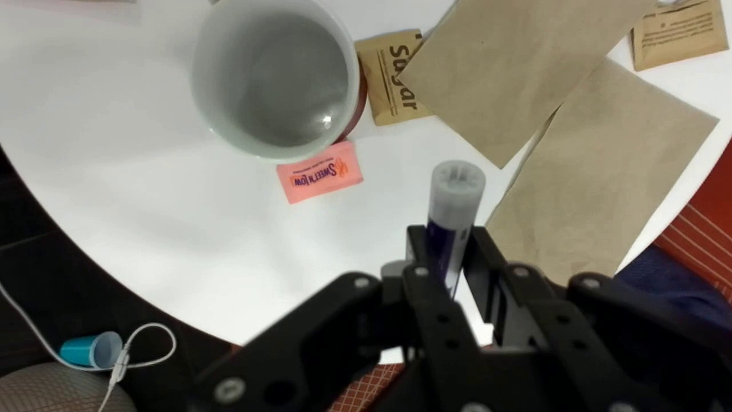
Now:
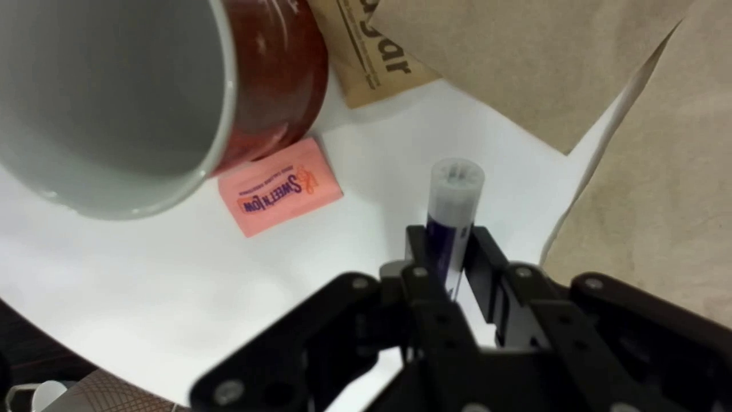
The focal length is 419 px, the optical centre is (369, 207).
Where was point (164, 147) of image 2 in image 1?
[272, 132]
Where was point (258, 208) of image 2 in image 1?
[304, 183]
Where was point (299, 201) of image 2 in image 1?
[333, 181]
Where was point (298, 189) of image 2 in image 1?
[334, 173]
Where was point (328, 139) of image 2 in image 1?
[359, 143]
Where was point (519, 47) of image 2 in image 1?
[479, 104]
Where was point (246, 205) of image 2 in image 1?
[296, 180]
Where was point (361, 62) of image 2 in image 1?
[388, 99]
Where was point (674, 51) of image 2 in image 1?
[559, 118]
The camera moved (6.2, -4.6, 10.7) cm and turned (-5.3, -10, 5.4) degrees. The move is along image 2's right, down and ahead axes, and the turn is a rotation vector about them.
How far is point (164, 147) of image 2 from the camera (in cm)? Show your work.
In image 1: (272, 132)
Lens distortion: small
With the camera's turn undone = (272, 132) rotated by (5.3, 10, -5.4) degrees = (337, 100)
Disparity in x = 337 − 164 = 173 px
Pixels from centre = 337 − 369 = -32 px
Depth = (focal length × move right − pixels from centre × move ahead) / disparity = (419 × 6.2 − (-32) × 10.7) / 173 = (2597.8 − (-342.4)) / 173 = 2940.2 / 173 = 17.0 cm
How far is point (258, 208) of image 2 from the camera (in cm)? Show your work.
In image 1: (304, 183)
Lens distortion: small
With the camera's turn undone = (304, 183) rotated by (5.3, 10, -5.4) degrees = (374, 147)
Disparity in x = 374 − 258 = 116 px
Pixels from centre = 374 − 369 = 5 px
Depth = (focal length × move right − pixels from centre × move ahead) / disparity = (419 × 6.2 − 5 × 10.7) / 116 = (2597.8 − 53.5) / 116 = 2544.3 / 116 = 21.9 cm
